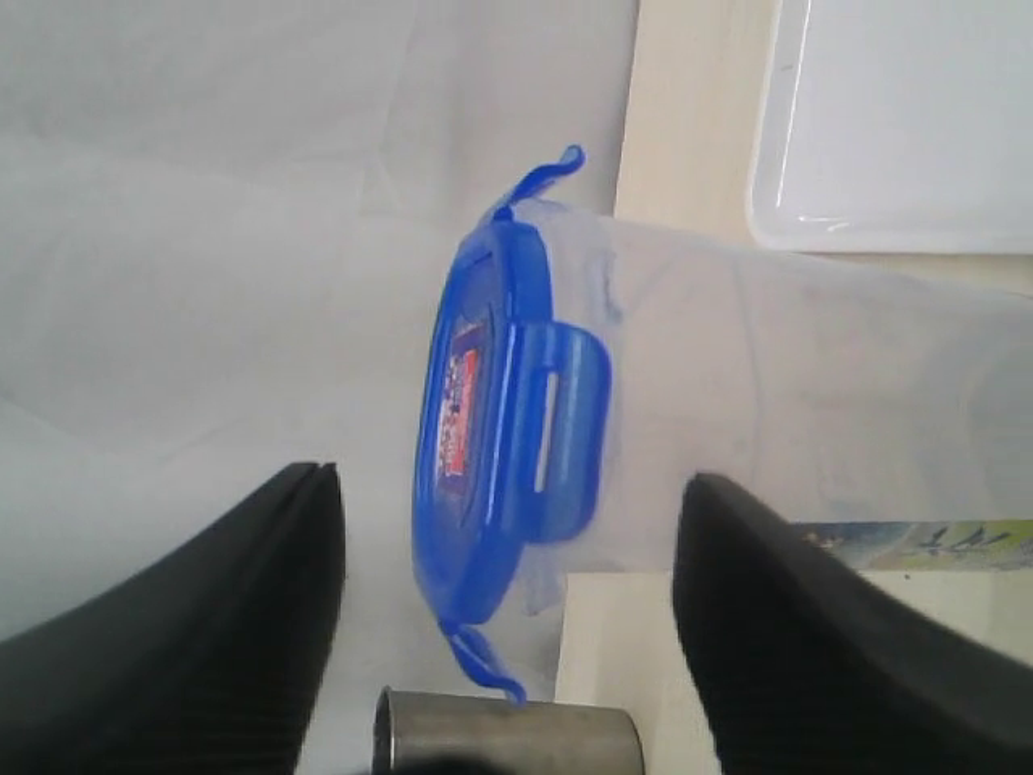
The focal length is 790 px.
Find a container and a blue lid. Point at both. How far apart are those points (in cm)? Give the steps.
Container: pixel (869, 420), depth ≈ 15.5 cm
Blue lid: pixel (518, 380), depth ≈ 12.4 cm
Difference across the image ≈ 6.9 cm
Depth difference = 15.5 - 12.4 = 3.1 cm
Total distance = √(difference across the image² + depth difference²) = √(6.9² + 3.1²) = 7.6 cm
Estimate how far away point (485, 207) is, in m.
0.58
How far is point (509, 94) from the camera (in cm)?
57.6
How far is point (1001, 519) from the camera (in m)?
0.16
